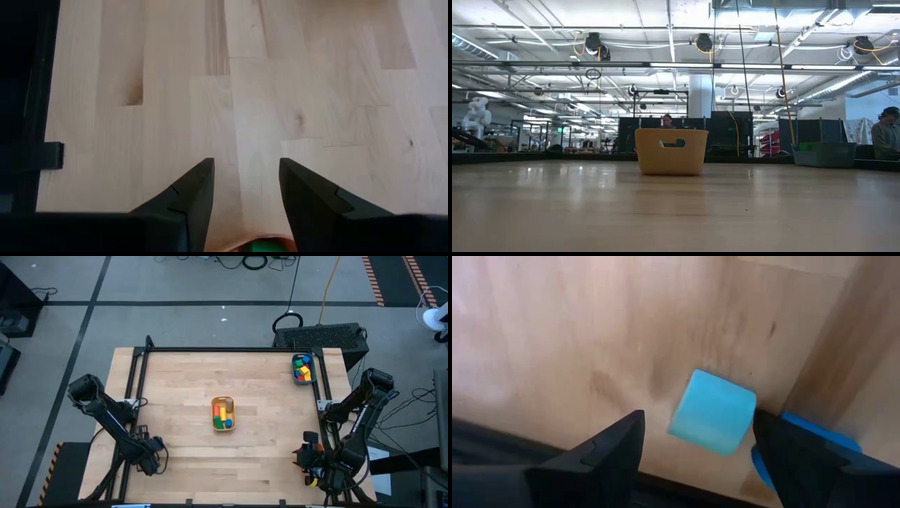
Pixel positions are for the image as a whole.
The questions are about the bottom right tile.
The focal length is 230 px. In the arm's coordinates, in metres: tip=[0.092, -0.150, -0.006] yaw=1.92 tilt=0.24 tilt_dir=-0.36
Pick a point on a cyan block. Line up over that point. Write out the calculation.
Cyan block: at (712, 412)
Spot straight below the gripper: (698, 423)
Offset right in the picture ≈ 0.006 m
Offset up in the picture ≈ 0.016 m
Picture right, in the arm's axes = (cos(yaw), sin(yaw)) = (cos(1.92), sin(1.92)) = (-0.342, 0.940)
Picture up, in the arm's axes = (-sin(yaw), cos(yaw)) = (-0.940, -0.342)
Move = offset right * picture right + offset up * picture up = 0.006 * (-0.342, 0.940) + 0.016 * (-0.940, -0.342) = (-0.017, 0.000) m
Goal = tip + move = (0.092, -0.150) + (-0.017, 0.000) = (0.075, -0.150) m
Distance to move = sqrt((-0.017)^2 + 0.000^2) = 0.017 m
Lined up already (within 0.02 m)? 0.017 < 0.02, so yes
